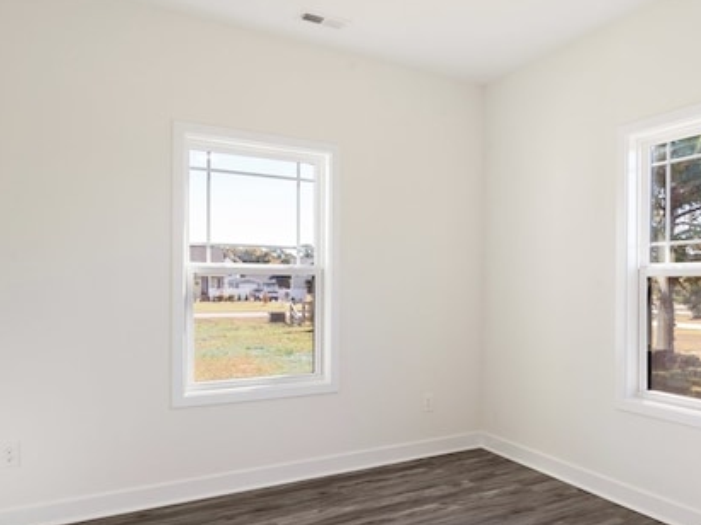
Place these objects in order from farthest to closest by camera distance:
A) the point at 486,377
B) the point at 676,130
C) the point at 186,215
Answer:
the point at 486,377 → the point at 186,215 → the point at 676,130

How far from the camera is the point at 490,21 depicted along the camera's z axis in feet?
11.5

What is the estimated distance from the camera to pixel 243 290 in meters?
3.84

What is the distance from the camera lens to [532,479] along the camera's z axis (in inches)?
145

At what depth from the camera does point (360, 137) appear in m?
4.15

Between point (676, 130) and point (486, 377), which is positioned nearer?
point (676, 130)

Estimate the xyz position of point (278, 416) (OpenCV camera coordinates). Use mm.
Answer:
(-452, 1000, 3826)

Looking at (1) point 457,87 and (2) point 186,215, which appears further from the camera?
(1) point 457,87

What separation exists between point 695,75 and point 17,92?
350 centimetres

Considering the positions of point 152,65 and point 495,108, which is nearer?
point 152,65

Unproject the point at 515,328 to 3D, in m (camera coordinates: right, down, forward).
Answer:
(1.22, 0.48, 4.19)

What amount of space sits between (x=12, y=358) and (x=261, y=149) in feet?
5.95

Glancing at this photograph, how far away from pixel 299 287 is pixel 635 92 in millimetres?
2396

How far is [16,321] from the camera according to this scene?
127 inches

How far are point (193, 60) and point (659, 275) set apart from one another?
3.00 m

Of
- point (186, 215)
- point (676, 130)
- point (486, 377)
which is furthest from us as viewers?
point (486, 377)

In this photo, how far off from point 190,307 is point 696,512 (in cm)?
305

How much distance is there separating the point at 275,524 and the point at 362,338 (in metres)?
1.39

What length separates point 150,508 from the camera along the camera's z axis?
134 inches

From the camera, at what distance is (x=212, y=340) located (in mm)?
3764

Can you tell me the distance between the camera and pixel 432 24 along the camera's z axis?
142 inches

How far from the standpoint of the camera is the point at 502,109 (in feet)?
14.5

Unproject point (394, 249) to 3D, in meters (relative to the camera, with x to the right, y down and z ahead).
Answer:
(0.33, -0.09, 4.24)
